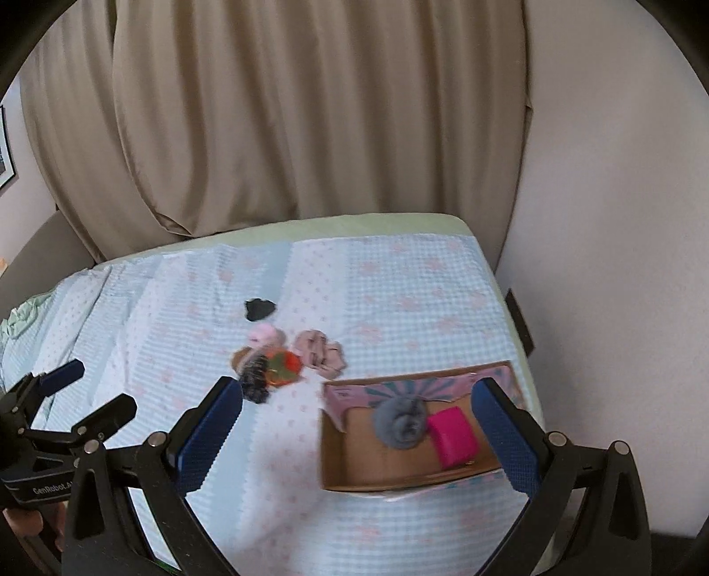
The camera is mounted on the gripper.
Q1. depth from camera for the pink pouch seen at (453, 437)
A1. 14.3in.

Q2. Distance of the curtain seen at (310, 111) relative to the bed seen at (399, 284)?
A2. 21.7in.

Q3. hey which is further back, the bed seen at (399, 284) or the cardboard box seen at (337, 457)
A3. The bed.

Q4. Between the pink pouch seen at (453, 437) and the cardboard box seen at (337, 457), what's the distance?
A4. 7.0in.

Q5. Which is nearer to the camera, would you say: the curtain seen at (310, 111) or the point at (462, 362)?
A5. The point at (462, 362).

Q6. Estimate the distance between the camera and the point at (225, 239).
A6. 33.4in.

Q7. Please tell me the depth of the point at (366, 467) as seen from the camera.
A7. 14.8in.

Q8. Distance from the point at (512, 131) to the point at (462, 362)?
A8. 25.0in.

